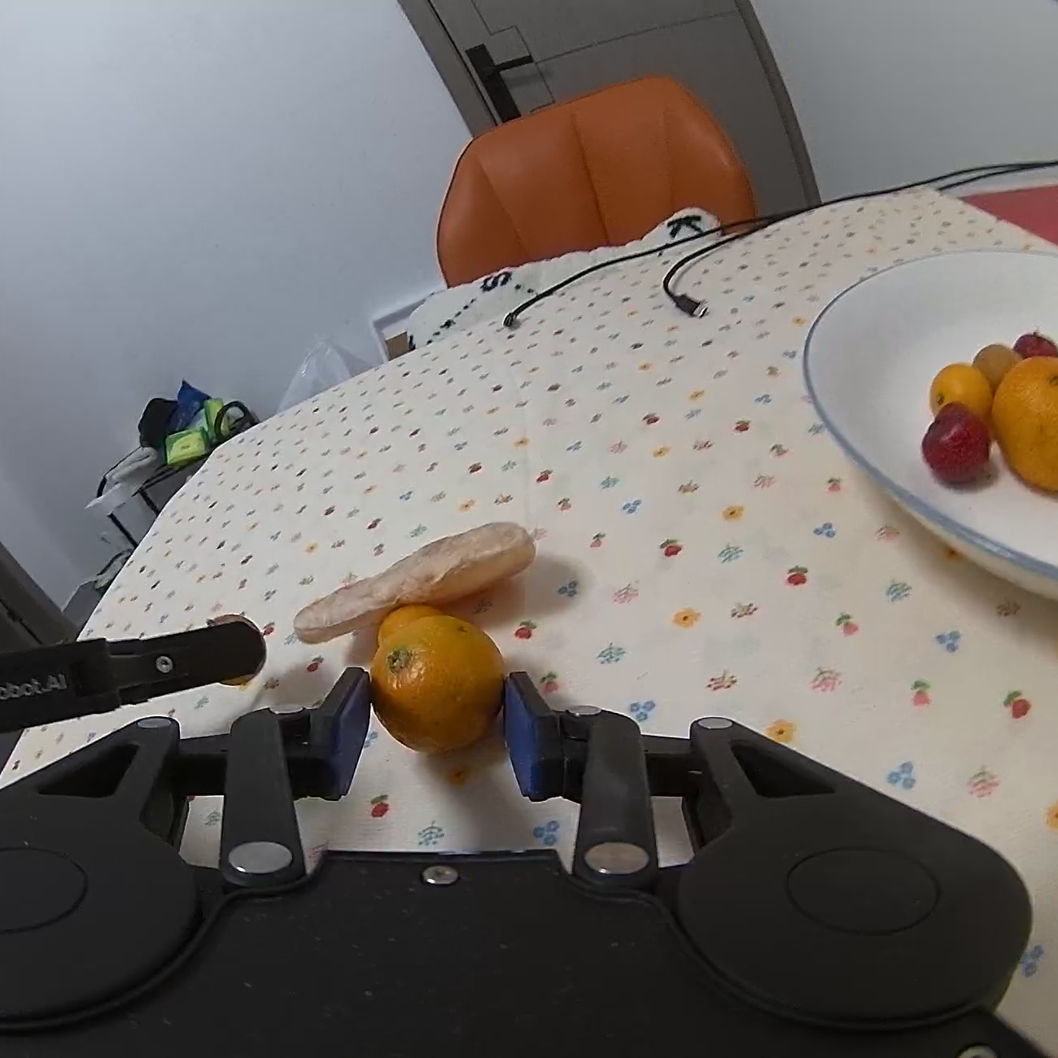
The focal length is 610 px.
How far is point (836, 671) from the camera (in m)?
0.131
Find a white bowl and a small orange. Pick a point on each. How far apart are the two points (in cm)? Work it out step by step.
White bowl: at (876, 351), depth ~ 18.0 cm
Small orange: at (438, 674), depth ~ 13.3 cm
Gap in the image plane ~ 19.4 cm
Depth gap = 18.0 - 13.3 = 4.7 cm
Straight-line distance = sqrt(gap in the image plane**2 + depth gap**2) = sqrt(19.4**2 + 4.7**2) = 20.0 cm
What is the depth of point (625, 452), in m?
0.248
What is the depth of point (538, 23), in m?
1.115
